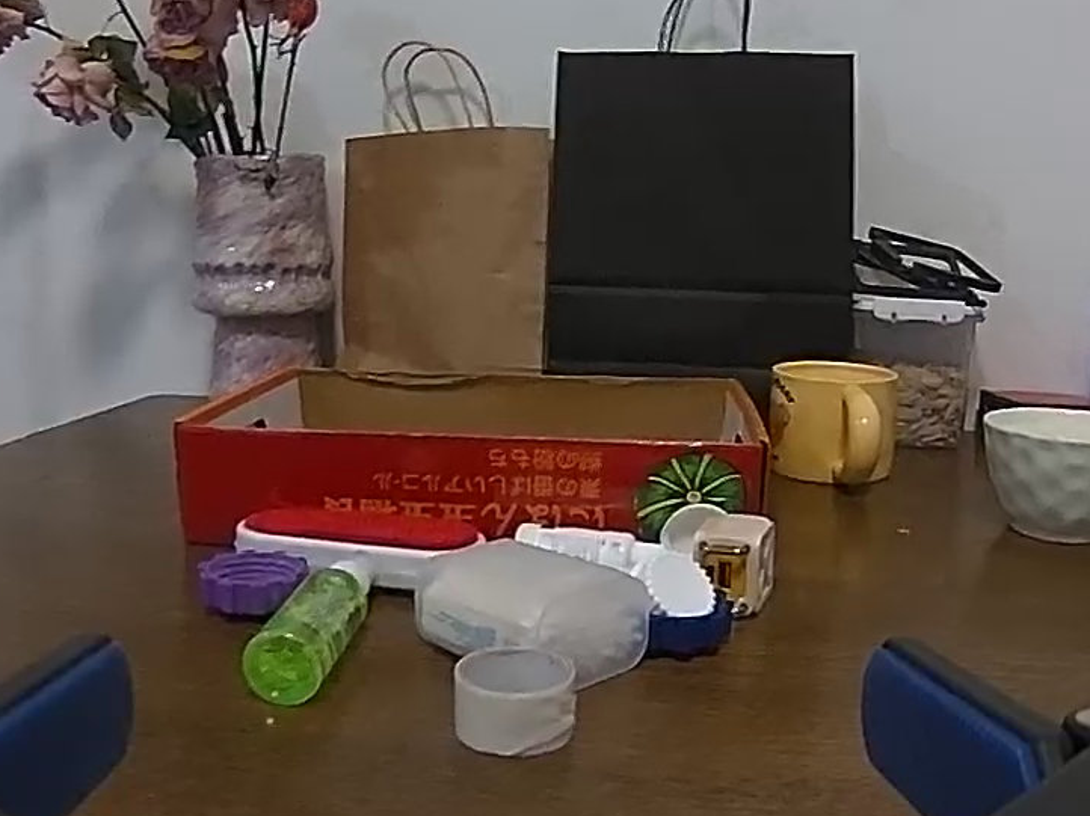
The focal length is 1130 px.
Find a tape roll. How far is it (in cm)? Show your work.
Pixel: (512, 703)
Endpoints: (453, 703), (577, 703)
Size in the image = 577 − 453 = 124 px
Physical size ≈ 4.4 cm
Depth = focal length × physical size ÷ size in the image = 1130 × 4.4 ÷ 124 = 40.1 cm
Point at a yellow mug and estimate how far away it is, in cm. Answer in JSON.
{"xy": [832, 420], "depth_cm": 76.6}
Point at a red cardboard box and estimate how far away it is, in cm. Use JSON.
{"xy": [411, 474], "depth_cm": 59.5}
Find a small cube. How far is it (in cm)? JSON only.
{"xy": [735, 558], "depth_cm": 51.5}
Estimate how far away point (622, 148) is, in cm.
91.5
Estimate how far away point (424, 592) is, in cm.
48.0
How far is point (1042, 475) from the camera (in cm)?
61.0
